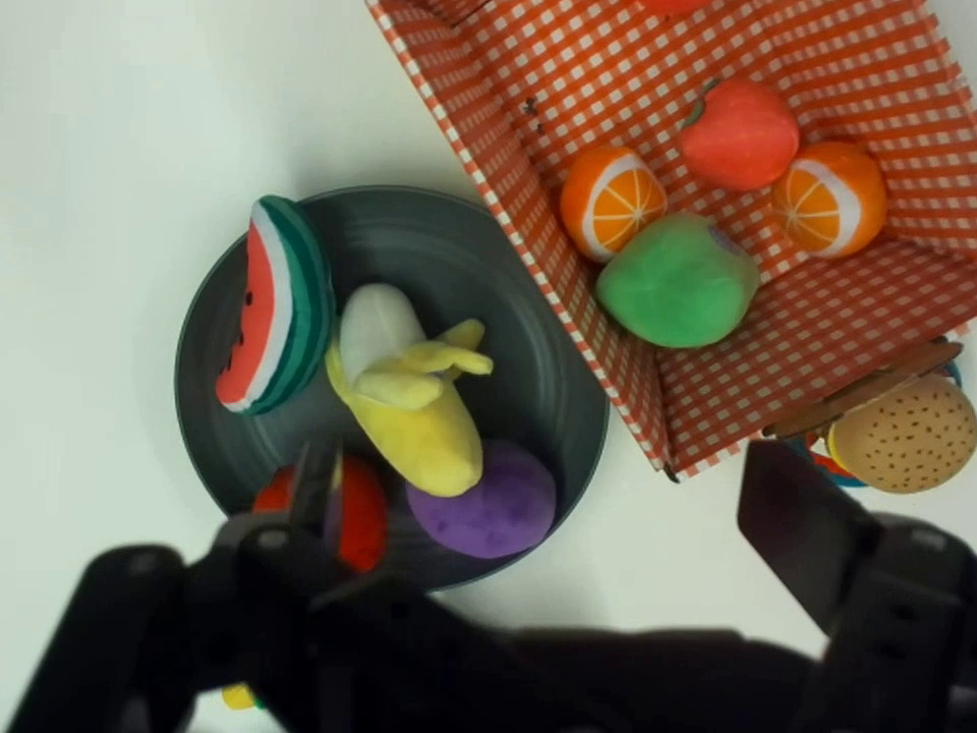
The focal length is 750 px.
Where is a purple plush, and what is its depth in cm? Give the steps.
Pixel: (493, 510)
Edges: (430, 537), (549, 471)
Apparent span = √((549 − 430)² + (537 − 471)²) = 136 px
Actual span ≈ 7.7 cm
Distance = focal length × actual span ÷ apparent span = 750 × 7.7 ÷ 136 = 42.5 cm
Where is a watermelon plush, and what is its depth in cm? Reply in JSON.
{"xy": [294, 306], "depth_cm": 37.7}
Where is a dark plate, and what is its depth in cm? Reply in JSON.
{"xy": [537, 346], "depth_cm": 43.4}
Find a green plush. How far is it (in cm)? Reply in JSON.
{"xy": [677, 284], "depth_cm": 34.4}
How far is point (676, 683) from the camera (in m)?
0.088
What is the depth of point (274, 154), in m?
0.435
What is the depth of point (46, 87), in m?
0.435
